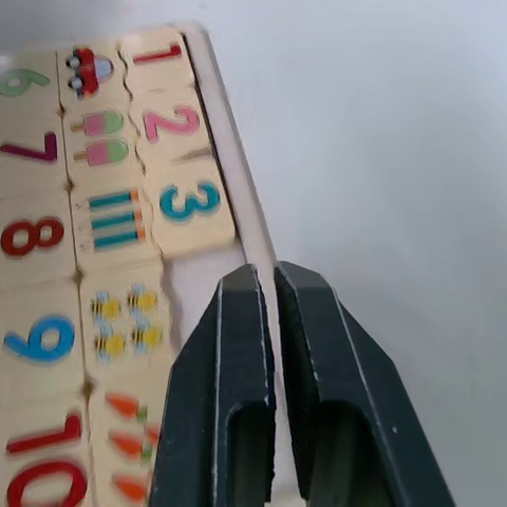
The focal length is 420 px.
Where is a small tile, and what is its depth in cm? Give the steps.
Location: (36, 333)
Opposite edges: (30, 289), (37, 399)
Size in the image = √((37 - 30)² + (399 - 289)²) = 110 px
Real size ≈ 3.5 cm
Depth = focal length × real size / size in the image = 420 × 3.5 / 110 = 13.4 cm
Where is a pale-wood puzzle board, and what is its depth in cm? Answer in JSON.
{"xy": [82, 201], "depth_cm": 14.8}
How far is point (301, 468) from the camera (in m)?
0.07
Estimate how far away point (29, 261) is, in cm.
13.8
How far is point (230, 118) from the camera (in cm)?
16.7
